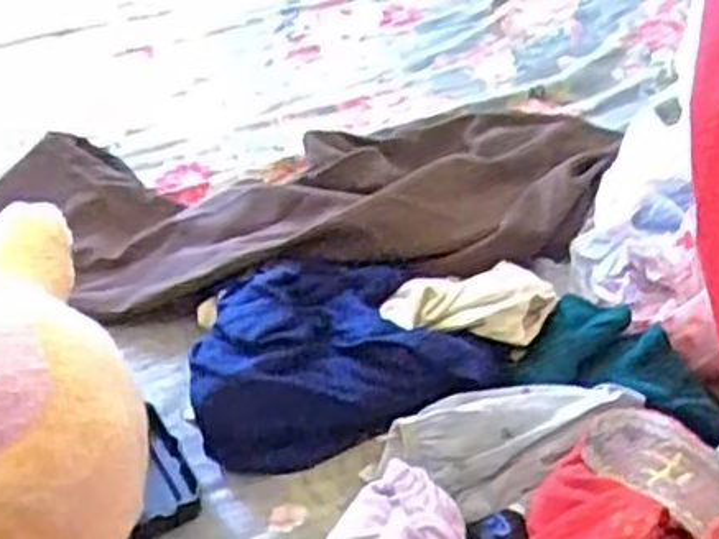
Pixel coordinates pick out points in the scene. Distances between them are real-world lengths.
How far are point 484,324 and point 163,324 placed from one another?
26.5cm

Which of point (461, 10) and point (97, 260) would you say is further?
point (461, 10)

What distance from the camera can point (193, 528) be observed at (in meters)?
0.632

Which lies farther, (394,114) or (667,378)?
(394,114)

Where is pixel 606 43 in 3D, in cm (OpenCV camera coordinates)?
(28.1, -25.8, 115.4)

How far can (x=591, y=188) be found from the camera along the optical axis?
75.6 cm

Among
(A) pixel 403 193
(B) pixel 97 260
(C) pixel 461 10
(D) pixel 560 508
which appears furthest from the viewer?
(C) pixel 461 10

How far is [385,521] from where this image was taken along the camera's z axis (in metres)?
0.563

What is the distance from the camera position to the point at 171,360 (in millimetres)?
759

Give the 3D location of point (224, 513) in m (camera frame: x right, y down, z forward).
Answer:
(-0.085, 0.154, 0.643)

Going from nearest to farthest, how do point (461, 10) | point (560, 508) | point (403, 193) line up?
point (560, 508)
point (403, 193)
point (461, 10)

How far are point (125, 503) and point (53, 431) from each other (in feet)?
0.238

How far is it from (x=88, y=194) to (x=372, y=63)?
49.3cm

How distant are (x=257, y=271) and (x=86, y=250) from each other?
204 mm

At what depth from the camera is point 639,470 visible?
1.859ft

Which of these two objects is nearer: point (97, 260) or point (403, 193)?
point (403, 193)

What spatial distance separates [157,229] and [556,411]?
1.289ft

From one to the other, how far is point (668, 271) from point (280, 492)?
0.295 m

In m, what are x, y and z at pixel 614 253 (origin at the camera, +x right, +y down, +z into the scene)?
(0.178, -0.011, 0.705)

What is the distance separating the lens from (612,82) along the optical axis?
42.66 inches

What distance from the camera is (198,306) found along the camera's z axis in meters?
0.776

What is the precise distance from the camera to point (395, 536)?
1.820 feet

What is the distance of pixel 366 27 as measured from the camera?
1241 mm
